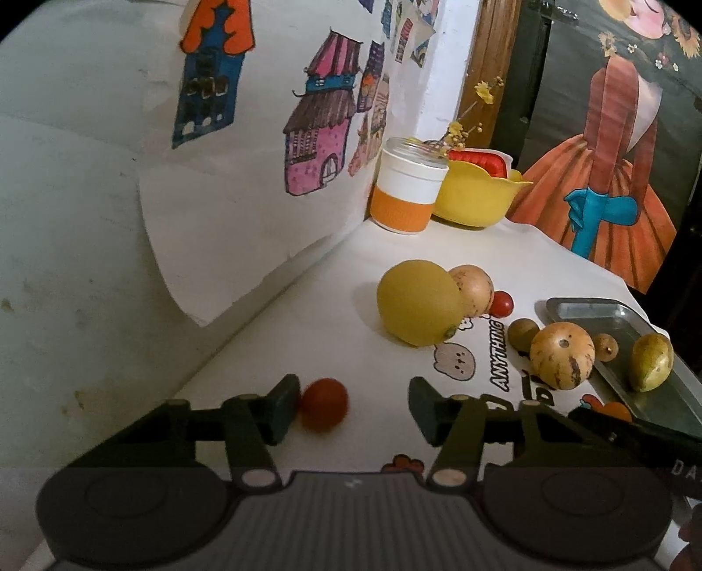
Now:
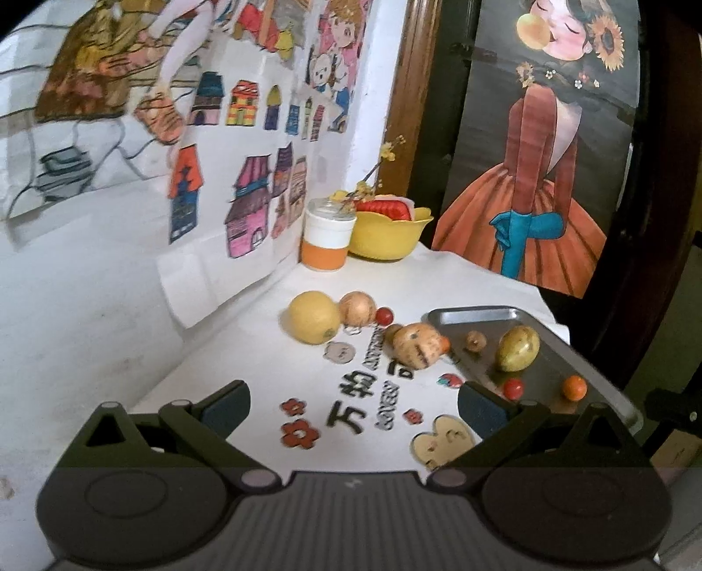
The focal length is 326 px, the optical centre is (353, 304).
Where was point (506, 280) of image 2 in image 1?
[598, 267]
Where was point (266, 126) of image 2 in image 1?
[361, 2]
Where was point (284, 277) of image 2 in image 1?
[350, 237]
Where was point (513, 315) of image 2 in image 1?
[622, 313]
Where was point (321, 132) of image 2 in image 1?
[405, 55]
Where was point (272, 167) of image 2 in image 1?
[361, 64]
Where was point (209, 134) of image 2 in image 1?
out of view
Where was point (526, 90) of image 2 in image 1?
[608, 60]
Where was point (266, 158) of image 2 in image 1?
[357, 47]
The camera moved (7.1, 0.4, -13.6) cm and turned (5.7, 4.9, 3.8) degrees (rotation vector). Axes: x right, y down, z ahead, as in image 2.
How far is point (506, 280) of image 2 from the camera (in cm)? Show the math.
Match in image 1: (598, 267)
Lens distortion: too large to triangulate
Depth by eye ≈ 67.6 cm
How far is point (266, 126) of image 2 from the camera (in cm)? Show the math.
Match in image 1: (361, 2)
Lens distortion: too large to triangulate
Depth by eye ≈ 29.9 cm
